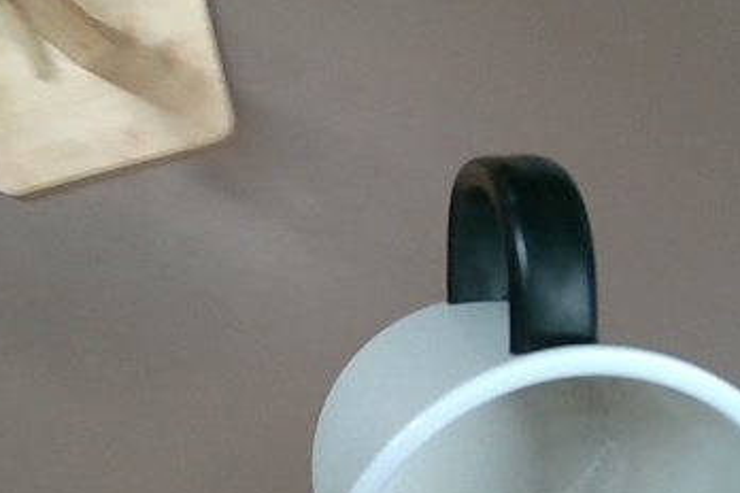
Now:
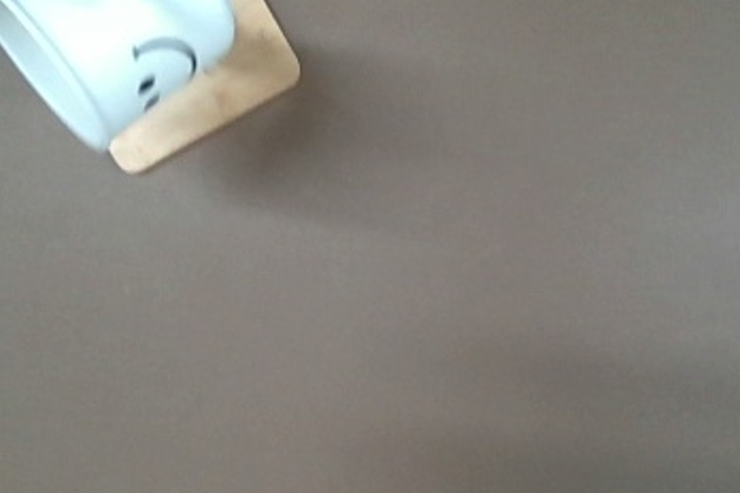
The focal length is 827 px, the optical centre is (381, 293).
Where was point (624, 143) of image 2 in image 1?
[602, 318]
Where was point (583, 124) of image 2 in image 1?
hidden
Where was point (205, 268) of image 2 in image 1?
[55, 329]
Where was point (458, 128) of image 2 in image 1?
[400, 245]
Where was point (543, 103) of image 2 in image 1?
hidden
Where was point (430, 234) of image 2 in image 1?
[332, 364]
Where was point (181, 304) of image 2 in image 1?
[15, 364]
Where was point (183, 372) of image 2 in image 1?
out of view
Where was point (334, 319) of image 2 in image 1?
[187, 435]
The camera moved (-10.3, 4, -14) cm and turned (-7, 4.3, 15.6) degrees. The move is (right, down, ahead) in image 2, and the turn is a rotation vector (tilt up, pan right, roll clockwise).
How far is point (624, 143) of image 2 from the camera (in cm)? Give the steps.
Match in image 1: (602, 318)
Lens distortion: small
With the camera's turn undone = (602, 318) rotated by (7, -4.3, -15.6) degrees = (524, 167)
Shift in x = 524 - 624 = -100 px
Pixels from centre = 524 - 381 = 143 px
Depth = (focal length × move right - pixels from centre × move ahead) / shift = (827 × (-10.3) - 143 × (-14)) / (-100) = (-8518.1 - (-2002)) / (-100) = -6516.1 / (-100) = 65.2 cm
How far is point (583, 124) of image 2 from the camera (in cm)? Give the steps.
Match in image 1: hidden, so can't triangulate
Estimated depth ≈ 64.8 cm
